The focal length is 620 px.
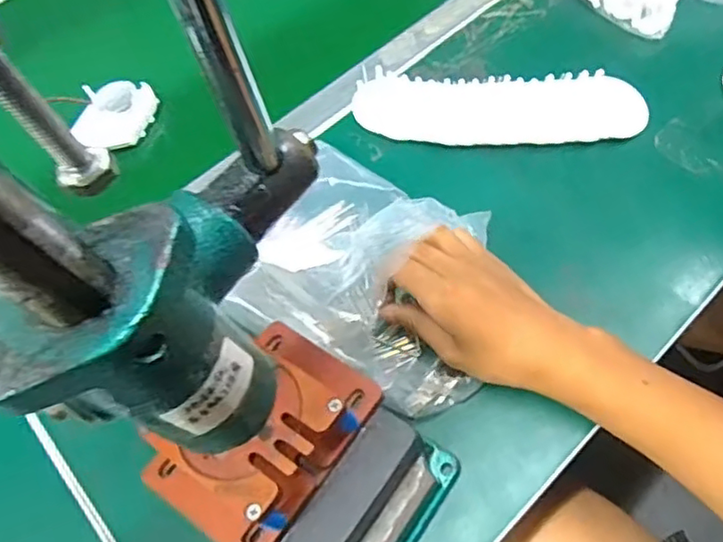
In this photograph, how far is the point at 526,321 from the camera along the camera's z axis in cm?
38.0

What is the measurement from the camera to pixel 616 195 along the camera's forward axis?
46.4 cm

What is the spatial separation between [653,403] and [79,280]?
314 millimetres

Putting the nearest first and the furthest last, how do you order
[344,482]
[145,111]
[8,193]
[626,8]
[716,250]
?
1. [8,193]
2. [344,482]
3. [716,250]
4. [626,8]
5. [145,111]

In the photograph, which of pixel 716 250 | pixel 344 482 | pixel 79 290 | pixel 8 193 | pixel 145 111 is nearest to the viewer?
pixel 8 193

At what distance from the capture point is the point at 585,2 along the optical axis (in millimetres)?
570

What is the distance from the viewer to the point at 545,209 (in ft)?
1.57

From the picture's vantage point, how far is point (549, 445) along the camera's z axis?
0.39 metres

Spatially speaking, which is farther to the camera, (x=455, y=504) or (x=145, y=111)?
(x=145, y=111)

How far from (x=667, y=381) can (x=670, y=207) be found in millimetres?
162

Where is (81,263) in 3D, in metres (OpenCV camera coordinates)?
(-0.069, -0.002, 0.178)

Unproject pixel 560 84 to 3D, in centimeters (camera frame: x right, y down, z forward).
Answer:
(16.9, -15.8, 49.6)

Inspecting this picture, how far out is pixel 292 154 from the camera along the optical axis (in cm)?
25.3

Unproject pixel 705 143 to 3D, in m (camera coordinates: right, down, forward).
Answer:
(0.288, -0.107, 0.469)

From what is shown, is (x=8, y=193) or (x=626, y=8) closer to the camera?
(x=8, y=193)

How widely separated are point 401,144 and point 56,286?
395 millimetres

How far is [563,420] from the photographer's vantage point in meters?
0.39

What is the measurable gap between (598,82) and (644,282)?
17.9 centimetres

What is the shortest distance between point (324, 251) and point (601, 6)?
0.37 metres

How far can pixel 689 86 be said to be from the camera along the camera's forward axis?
0.50m

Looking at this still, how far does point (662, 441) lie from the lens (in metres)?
0.35

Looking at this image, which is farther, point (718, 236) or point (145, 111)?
point (145, 111)

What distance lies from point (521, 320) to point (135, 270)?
9.89 inches
